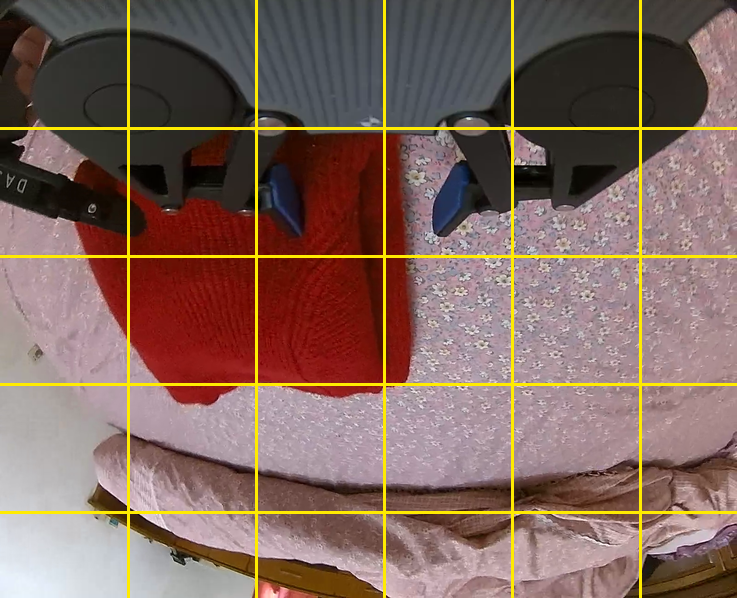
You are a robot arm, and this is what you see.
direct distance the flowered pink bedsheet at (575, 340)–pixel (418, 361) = 14 centimetres.
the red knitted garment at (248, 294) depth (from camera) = 18 centimetres.
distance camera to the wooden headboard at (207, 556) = 167 centimetres.
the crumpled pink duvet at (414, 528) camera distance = 49 centimetres.
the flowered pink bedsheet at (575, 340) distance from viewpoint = 26 centimetres.
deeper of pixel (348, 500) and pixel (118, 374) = Pixel (348, 500).
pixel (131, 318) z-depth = 20 centimetres.
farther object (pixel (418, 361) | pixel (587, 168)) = Pixel (418, 361).
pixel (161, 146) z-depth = 6 centimetres.
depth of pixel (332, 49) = 4 centimetres.
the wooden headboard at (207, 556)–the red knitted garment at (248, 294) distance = 245 centimetres.
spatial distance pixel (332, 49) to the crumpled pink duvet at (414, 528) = 61 centimetres.
